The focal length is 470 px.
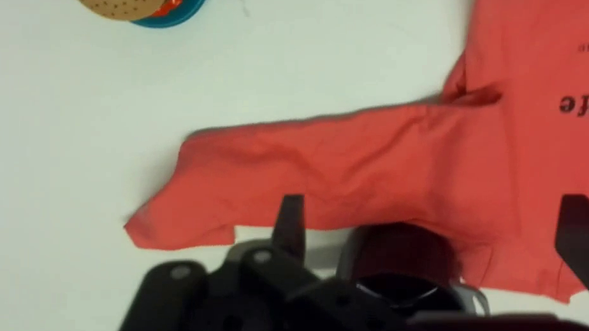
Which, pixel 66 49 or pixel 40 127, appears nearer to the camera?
pixel 66 49

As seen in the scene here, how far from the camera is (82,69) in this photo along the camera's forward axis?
0.404 meters

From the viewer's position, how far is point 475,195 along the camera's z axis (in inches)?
15.53

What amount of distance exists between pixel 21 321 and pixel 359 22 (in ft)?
1.656

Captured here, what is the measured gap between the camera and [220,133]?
16.09 inches

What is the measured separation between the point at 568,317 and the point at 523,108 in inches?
9.25

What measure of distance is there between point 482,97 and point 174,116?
0.845ft

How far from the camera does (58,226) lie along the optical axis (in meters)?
0.490

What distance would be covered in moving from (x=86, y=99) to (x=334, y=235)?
0.818 feet

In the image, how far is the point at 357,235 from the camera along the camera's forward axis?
1.379ft

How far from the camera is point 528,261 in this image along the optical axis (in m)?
0.421

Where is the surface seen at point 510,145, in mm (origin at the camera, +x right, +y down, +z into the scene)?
(179, -17, 374)

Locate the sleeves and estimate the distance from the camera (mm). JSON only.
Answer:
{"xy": [323, 170], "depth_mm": 404}

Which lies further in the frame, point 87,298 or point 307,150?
point 87,298

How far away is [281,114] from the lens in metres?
0.397

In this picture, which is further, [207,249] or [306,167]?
[207,249]

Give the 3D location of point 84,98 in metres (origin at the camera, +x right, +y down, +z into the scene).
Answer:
(-0.179, -0.057, 0.418)

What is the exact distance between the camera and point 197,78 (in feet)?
1.289
